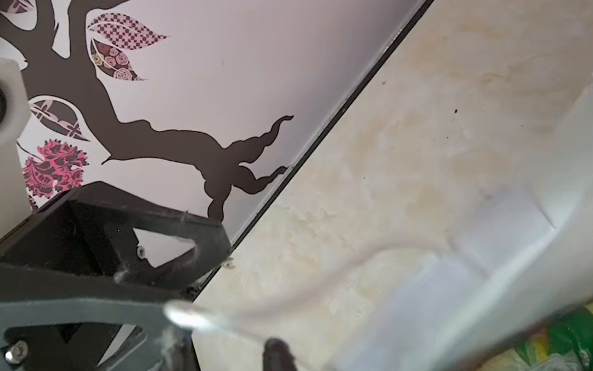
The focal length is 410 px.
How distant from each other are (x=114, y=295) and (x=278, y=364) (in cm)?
7.4

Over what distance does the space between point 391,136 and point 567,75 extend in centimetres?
17.2

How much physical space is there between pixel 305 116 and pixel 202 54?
197mm

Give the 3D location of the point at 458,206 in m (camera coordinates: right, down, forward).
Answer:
(0.153, 0.015, 0.445)

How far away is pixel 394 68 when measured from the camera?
55.3cm

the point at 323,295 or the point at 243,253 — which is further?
the point at 243,253

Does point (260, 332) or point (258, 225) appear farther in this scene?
point (258, 225)

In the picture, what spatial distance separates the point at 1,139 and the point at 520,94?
452mm

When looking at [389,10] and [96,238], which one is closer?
[96,238]

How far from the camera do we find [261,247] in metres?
0.593

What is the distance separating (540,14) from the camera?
45.8 cm

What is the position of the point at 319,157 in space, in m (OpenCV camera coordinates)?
(0.027, -0.039, 0.581)

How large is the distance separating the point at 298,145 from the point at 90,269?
1.599ft

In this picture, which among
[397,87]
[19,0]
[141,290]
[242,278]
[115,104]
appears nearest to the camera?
[141,290]

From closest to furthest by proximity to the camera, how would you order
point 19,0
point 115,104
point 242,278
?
point 19,0
point 115,104
point 242,278

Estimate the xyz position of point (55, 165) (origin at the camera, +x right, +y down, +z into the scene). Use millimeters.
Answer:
(-316, -23, 493)

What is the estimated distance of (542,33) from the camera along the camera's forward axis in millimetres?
450

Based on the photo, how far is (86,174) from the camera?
1.709ft

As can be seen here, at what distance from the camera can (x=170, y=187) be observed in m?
0.597

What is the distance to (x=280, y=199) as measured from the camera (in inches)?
23.70

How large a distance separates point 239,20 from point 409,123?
0.240 meters

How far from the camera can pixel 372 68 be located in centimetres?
60.2

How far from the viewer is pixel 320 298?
508mm
